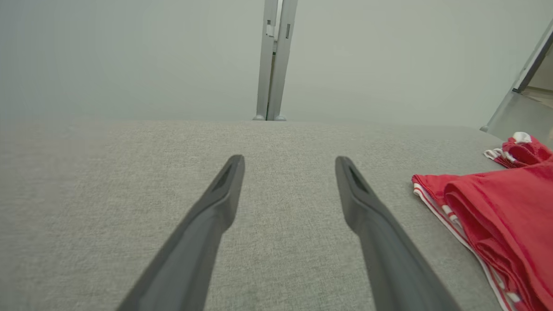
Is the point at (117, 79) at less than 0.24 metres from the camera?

no

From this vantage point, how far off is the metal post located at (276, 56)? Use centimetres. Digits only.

61.5

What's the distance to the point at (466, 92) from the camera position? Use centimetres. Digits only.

81.8

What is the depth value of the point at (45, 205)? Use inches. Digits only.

7.6

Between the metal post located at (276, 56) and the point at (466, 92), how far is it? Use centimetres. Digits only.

75.8

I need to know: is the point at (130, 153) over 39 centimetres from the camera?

no

